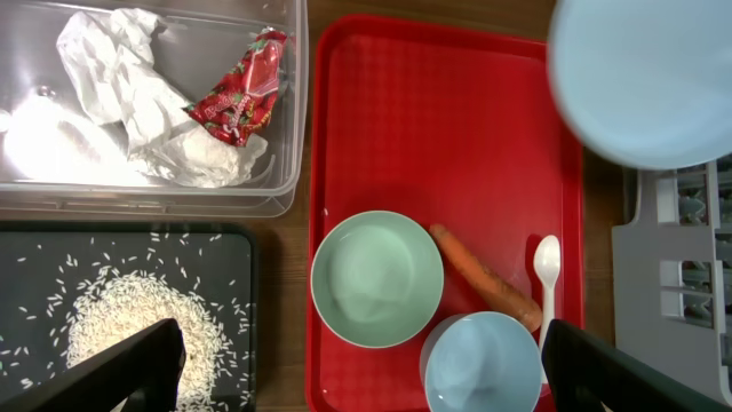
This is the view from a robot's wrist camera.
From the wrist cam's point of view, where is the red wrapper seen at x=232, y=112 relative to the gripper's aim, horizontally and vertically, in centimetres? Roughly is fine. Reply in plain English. 12 centimeters left and 0 centimeters up to line up with the red wrapper seen at x=232, y=112.
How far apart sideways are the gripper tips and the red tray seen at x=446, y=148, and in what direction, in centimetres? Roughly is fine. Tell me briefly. About 9 centimeters right.
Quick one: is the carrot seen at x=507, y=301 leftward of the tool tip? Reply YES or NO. NO.
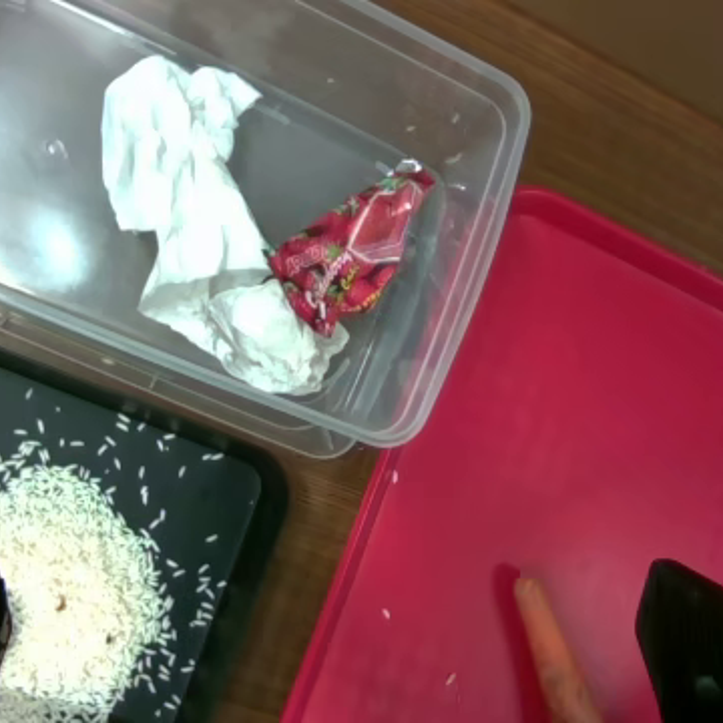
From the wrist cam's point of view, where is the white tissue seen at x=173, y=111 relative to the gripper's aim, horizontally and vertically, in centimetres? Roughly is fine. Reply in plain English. 8 centimeters left and 4 centimeters up to line up with the white tissue seen at x=173, y=111.
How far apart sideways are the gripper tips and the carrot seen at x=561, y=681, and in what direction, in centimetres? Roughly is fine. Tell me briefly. About 13 centimeters right.
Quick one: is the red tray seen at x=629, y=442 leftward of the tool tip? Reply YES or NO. NO.
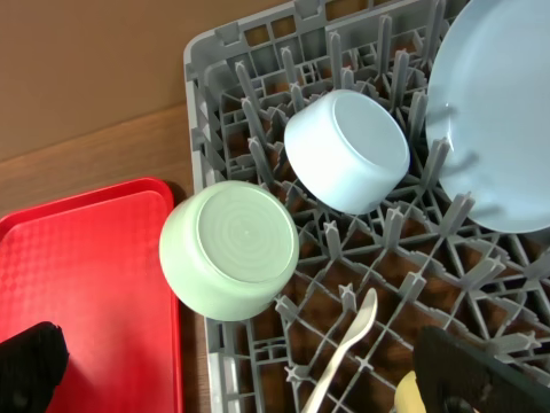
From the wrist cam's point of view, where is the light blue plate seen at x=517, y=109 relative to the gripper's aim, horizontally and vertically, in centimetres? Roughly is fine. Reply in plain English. 22 centimeters right and 2 centimeters up to line up with the light blue plate seen at x=517, y=109.
